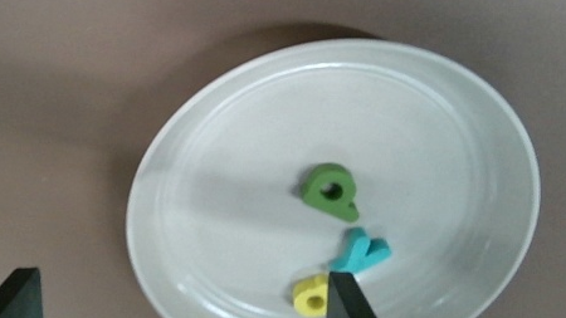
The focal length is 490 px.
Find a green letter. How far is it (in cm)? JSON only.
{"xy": [332, 191], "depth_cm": 24.7}
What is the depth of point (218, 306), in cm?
27.2
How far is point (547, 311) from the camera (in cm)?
29.0
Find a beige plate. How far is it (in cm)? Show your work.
Position in the image: (230, 179)
Endpoints: (135, 271), (530, 140)
Span in pixels = √((530 - 135)² + (271 - 140)²) = 416 px
Physical span ≈ 19.5 cm
Depth = focal length × physical span / span in pixels = 490 × 19.5 / 416 = 23.0 cm
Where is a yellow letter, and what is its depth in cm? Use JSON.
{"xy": [311, 296], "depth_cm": 27.8}
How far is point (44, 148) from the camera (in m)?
0.244
